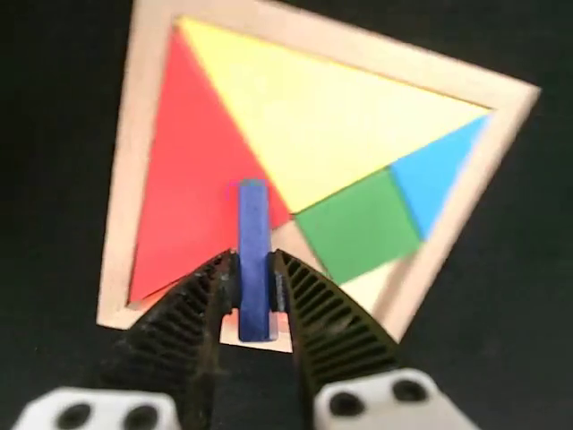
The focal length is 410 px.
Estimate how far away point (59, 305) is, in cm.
15.8
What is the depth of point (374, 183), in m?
0.14
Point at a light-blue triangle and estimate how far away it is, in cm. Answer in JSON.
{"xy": [426, 174], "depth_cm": 14.6}
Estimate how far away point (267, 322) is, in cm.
12.6
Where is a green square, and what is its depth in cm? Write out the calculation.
Pixel: (361, 227)
Opposite edges: (314, 252), (406, 206)
Span in the image = √((406 - 314)² + (252 - 206)²) = 103 px
Actual span ≈ 3.8 cm
Depth = focal length × actual span / span in the image = 410 × 3.8 / 103 = 15.1 cm
